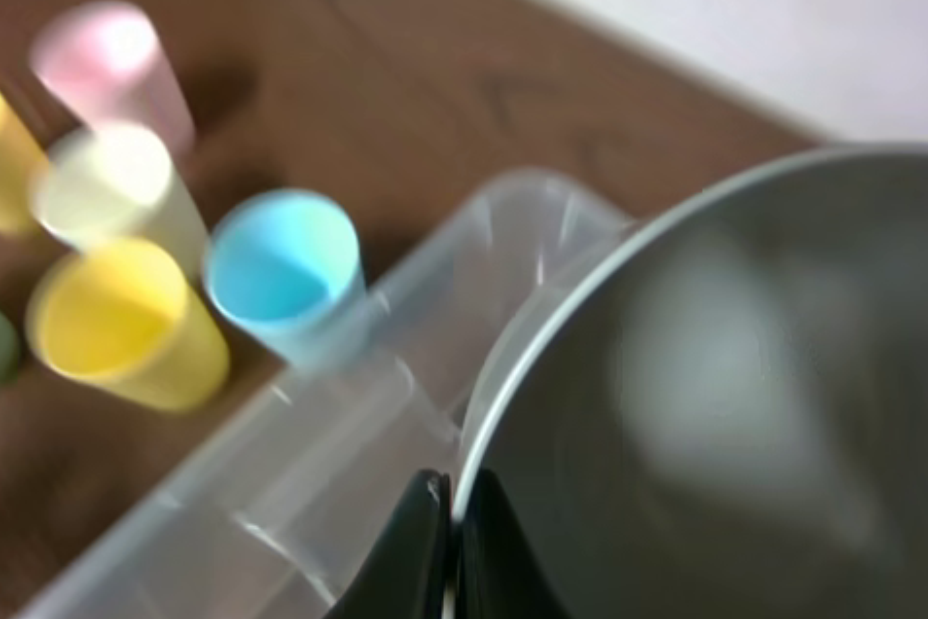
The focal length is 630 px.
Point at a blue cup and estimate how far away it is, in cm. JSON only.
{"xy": [283, 267], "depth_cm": 34.8}
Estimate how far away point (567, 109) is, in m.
0.447
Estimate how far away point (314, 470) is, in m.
0.249
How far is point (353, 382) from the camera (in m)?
0.252
